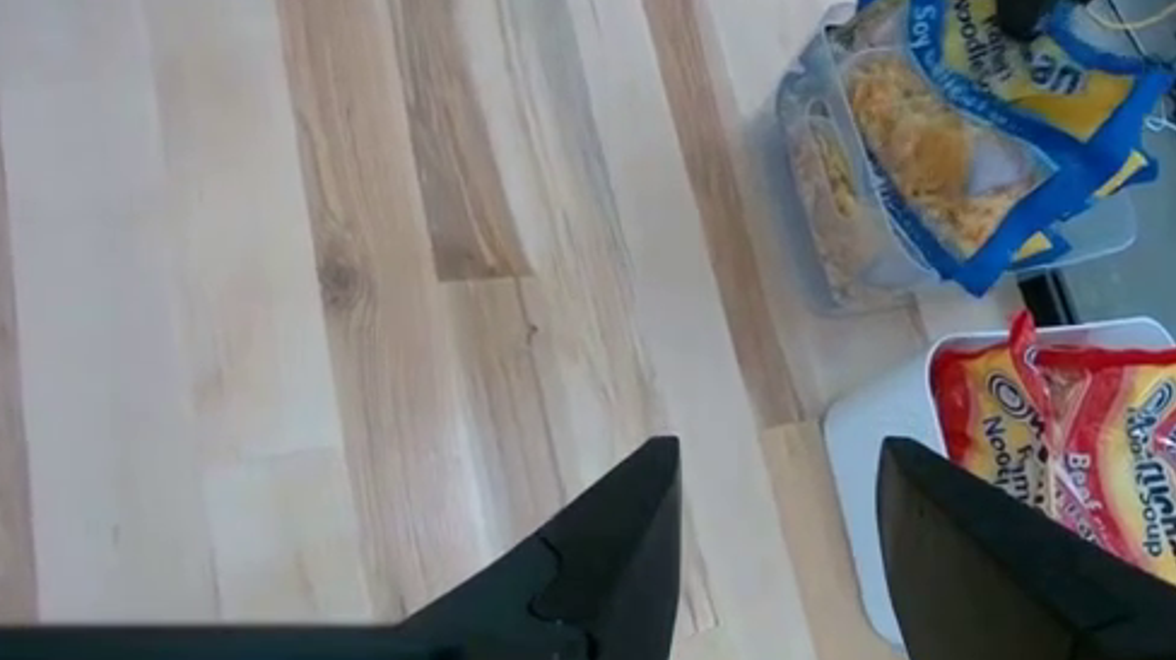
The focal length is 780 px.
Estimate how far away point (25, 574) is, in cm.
22.5
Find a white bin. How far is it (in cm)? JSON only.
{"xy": [888, 410], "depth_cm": 34.3}
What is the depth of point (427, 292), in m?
0.31
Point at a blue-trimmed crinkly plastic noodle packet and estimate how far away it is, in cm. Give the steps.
Location: (996, 116)
Edges: (835, 46), (1095, 197)
Span in pixels = √((1095 - 835)² + (197 - 46)²) = 301 px
Real span ≈ 13.0 cm
Depth = focal length × real span / span in pixels = 780 × 13.0 / 301 = 33.7 cm
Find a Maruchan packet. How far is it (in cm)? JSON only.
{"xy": [1124, 393], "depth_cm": 35.5}
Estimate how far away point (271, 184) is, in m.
0.29
